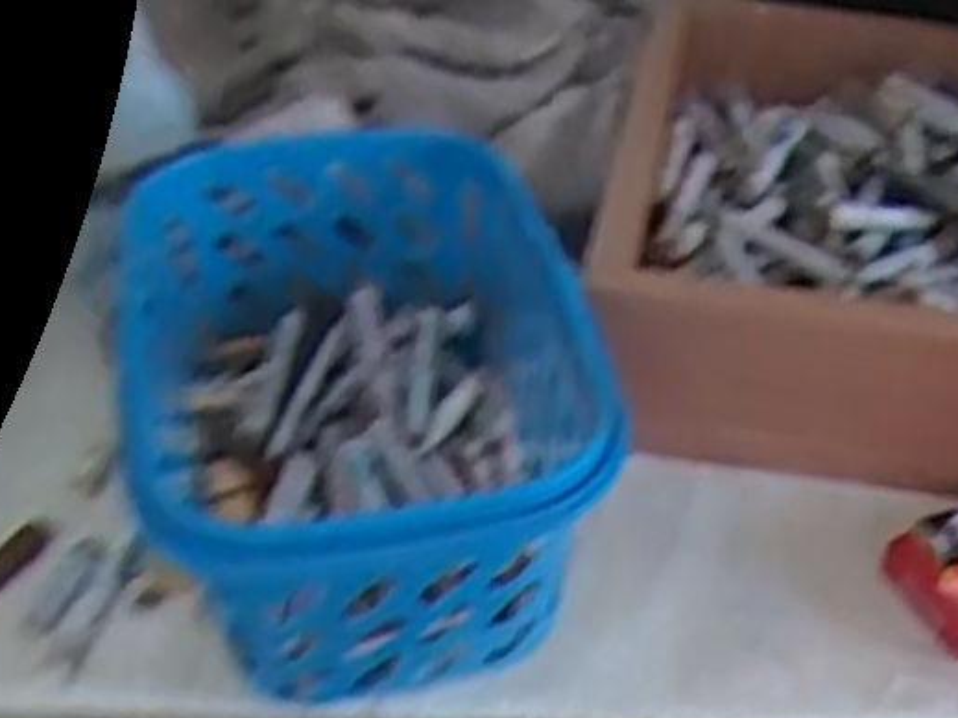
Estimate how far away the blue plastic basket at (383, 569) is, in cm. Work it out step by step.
Edges: (361, 132), (361, 696)
Actual span ≈ 23.9 cm
Span in pixels = 696 - 132 = 564 px
Focal length ≈ 1290 px
Depth = focal length × actual span / span in pixels = 1290 × 23.9 / 564 = 54.7 cm
